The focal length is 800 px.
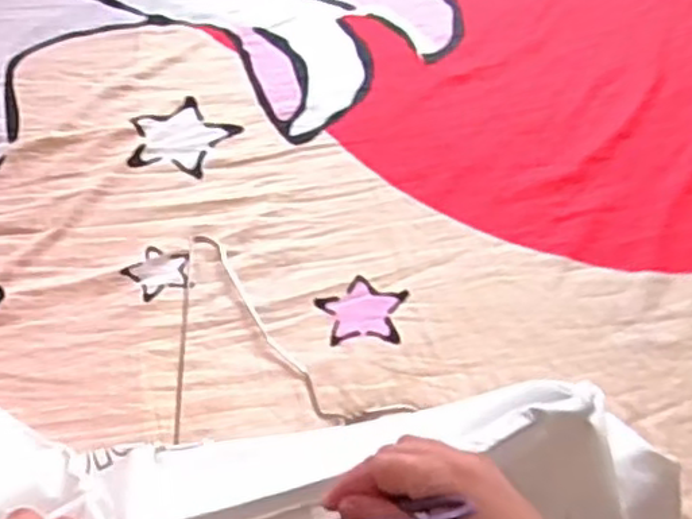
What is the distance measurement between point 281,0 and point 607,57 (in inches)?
16.18

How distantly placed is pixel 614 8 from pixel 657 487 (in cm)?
67.7

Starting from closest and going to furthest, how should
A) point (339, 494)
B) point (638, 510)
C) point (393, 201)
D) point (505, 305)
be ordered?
point (339, 494) < point (638, 510) < point (505, 305) < point (393, 201)

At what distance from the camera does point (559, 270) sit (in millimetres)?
766

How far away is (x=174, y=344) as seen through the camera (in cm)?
67.7

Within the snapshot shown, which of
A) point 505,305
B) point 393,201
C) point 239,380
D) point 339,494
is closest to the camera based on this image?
point 339,494

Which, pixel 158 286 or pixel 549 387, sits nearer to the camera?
pixel 549 387

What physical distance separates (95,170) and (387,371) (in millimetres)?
359

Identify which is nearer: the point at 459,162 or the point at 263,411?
the point at 263,411

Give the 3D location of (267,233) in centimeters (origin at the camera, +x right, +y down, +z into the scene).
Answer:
(-7.6, -2.5, 77.4)

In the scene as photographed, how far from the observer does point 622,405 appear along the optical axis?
68.3 cm

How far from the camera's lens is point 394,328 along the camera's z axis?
2.338 feet

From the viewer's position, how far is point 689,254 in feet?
2.65

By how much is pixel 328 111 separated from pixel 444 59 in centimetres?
17.8

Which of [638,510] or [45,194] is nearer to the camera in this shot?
[638,510]

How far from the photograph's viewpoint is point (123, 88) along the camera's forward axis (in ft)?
2.89

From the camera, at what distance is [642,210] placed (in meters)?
0.83

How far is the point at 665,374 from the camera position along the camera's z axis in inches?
27.99

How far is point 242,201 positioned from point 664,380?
0.40 metres

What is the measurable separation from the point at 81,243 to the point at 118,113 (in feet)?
0.61

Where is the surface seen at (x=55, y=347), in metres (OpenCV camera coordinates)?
(-0.243, 0.074, 0.657)

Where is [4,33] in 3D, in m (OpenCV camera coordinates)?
(-0.419, -0.278, 0.927)

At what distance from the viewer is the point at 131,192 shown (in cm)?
78.1
